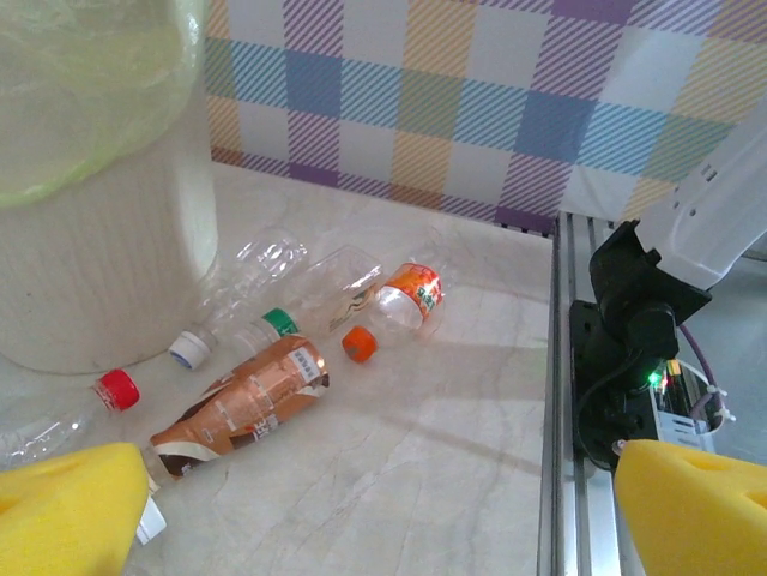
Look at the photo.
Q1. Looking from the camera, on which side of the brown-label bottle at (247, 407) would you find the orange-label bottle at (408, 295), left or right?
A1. right

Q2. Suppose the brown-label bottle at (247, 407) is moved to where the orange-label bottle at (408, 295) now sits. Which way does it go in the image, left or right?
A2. right

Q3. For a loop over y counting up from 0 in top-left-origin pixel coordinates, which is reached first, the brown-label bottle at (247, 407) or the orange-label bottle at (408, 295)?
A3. the orange-label bottle

